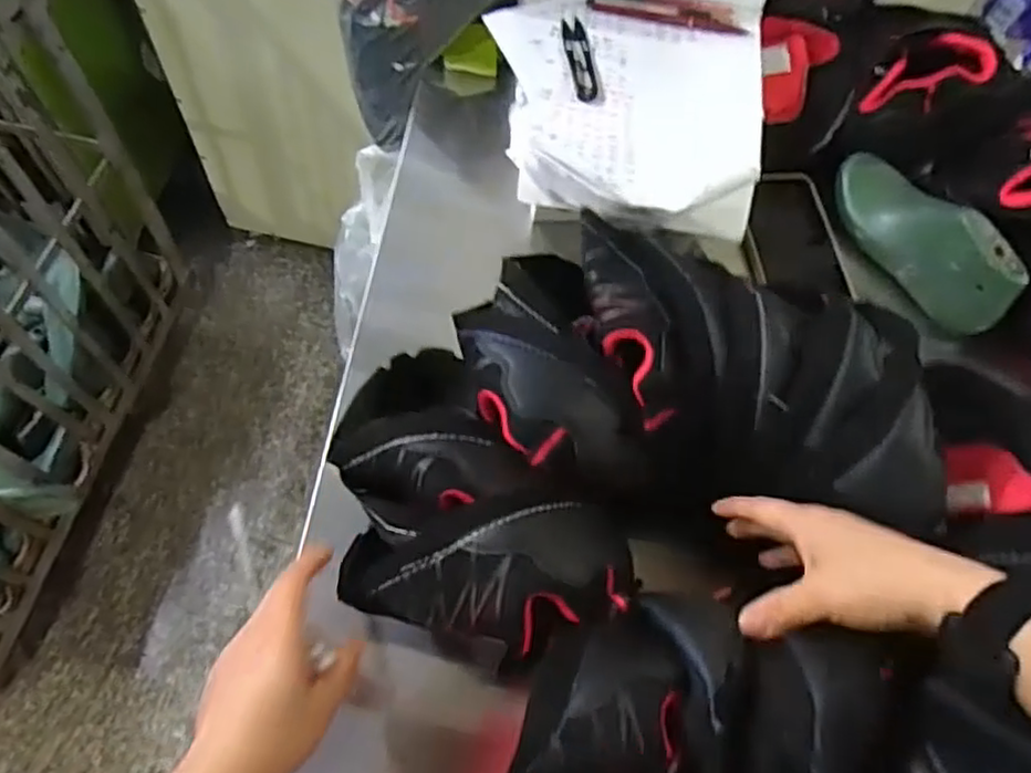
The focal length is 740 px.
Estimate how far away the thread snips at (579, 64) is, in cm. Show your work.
Opposite edges: (568, 16), (592, 102)
Real span ≈ 7.9 cm
Apparent span = √((592 − 568)² + (102 − 16)²) = 89 px
Depth = focal length × real span / apparent span = 740 × 7.9 / 89 = 65.7 cm
